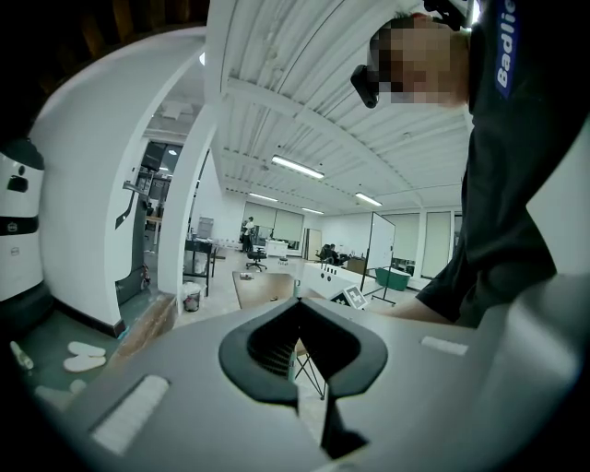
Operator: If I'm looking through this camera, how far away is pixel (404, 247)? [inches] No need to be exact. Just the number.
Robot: 160
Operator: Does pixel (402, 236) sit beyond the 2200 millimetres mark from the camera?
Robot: Yes.
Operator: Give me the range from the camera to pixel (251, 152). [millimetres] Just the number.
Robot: 2860
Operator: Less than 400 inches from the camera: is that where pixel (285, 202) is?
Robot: Yes.
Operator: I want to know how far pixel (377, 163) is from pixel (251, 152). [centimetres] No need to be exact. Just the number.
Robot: 269
